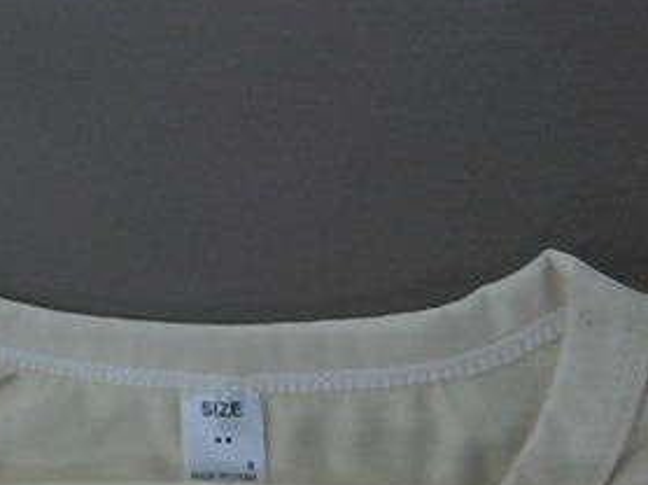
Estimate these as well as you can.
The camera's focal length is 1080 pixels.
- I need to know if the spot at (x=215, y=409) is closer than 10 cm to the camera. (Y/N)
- N
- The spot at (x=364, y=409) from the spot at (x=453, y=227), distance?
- Roughly 4.6 cm
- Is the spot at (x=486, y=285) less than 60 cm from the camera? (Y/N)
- Y
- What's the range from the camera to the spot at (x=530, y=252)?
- Roughly 23.9 cm
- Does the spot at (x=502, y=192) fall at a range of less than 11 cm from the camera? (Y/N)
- N
